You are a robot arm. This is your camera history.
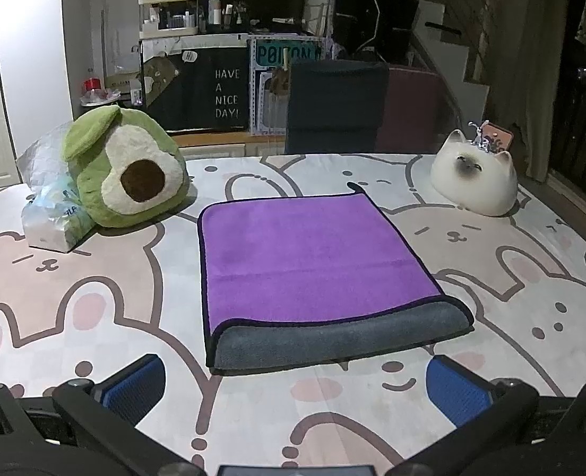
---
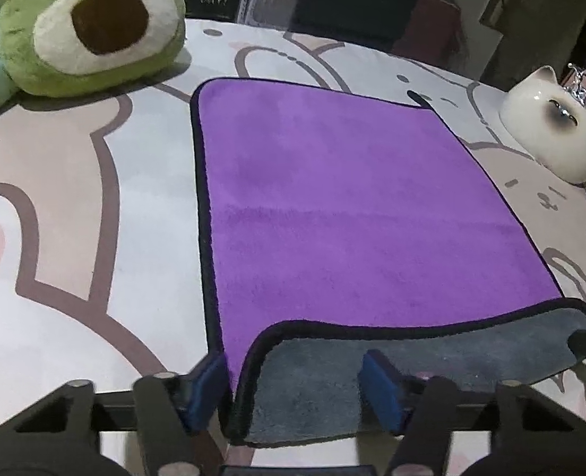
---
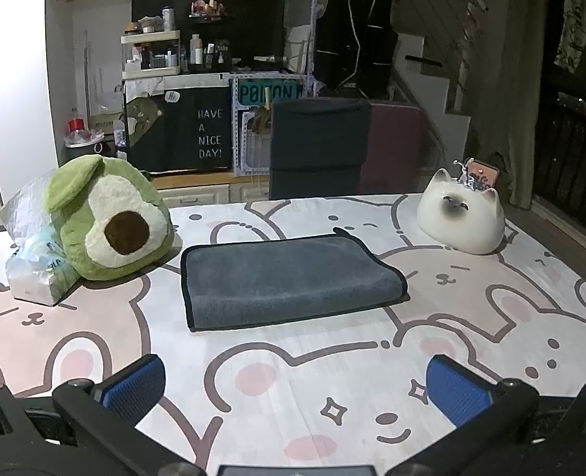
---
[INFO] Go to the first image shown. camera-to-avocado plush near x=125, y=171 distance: 0.530 m.
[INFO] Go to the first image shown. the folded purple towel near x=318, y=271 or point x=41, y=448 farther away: The folded purple towel near x=318, y=271.
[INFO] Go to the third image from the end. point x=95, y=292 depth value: 0.447 m.
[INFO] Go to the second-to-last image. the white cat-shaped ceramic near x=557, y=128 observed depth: 0.440 m.
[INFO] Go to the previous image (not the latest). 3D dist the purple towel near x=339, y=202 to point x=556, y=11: 3.198 m.
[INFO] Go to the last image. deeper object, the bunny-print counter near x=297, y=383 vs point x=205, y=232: Point x=205, y=232.
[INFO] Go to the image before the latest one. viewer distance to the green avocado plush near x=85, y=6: 0.243 m.
